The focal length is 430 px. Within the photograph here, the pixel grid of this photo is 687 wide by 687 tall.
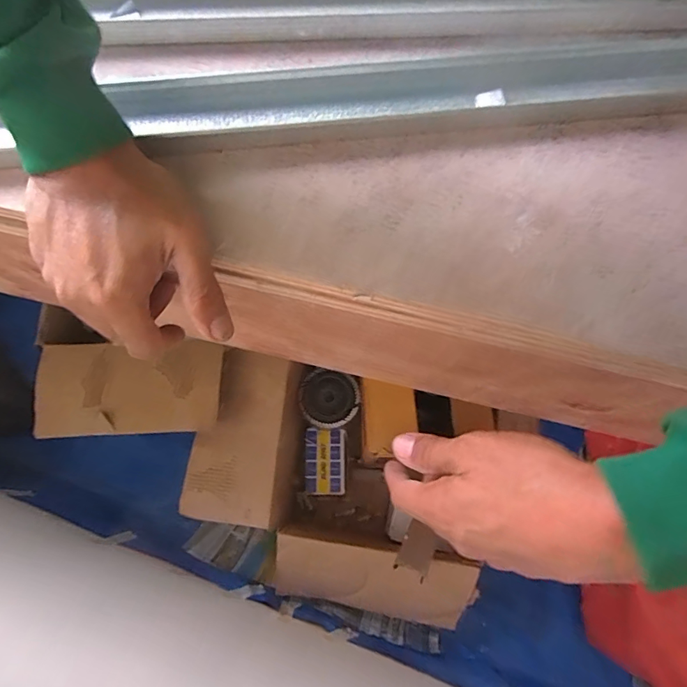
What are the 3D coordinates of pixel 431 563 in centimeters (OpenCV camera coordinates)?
(13.5, 33.7, 66.0)

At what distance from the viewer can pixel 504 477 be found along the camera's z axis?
0.734ft

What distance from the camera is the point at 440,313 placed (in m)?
0.282

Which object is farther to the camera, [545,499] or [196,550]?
[196,550]

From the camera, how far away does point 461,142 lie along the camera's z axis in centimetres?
31.4

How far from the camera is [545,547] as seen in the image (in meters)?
0.207

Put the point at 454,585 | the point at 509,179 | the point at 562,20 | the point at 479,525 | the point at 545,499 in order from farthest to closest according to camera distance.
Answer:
the point at 454,585 > the point at 562,20 > the point at 509,179 > the point at 479,525 > the point at 545,499

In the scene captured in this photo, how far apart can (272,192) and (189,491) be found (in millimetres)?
598

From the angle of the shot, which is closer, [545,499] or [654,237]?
[545,499]

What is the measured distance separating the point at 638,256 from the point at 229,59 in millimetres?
331

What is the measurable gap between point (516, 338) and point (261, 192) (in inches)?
7.95

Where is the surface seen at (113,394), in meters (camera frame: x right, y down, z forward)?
(-0.397, 0.088, 0.746)

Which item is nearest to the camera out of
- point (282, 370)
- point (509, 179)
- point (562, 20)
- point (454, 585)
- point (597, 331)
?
point (597, 331)

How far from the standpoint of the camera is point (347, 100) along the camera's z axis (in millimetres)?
320

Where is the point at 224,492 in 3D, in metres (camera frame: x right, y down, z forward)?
(-0.201, 0.251, 0.727)

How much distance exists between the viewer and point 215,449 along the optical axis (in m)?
0.732

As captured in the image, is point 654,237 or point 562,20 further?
point 562,20

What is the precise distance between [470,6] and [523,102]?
11.0 cm

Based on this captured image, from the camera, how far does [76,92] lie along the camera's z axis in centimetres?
23.8

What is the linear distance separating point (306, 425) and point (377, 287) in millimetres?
628

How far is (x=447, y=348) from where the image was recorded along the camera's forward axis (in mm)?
341

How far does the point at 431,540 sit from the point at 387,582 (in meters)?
0.110

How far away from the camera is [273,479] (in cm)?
72.8
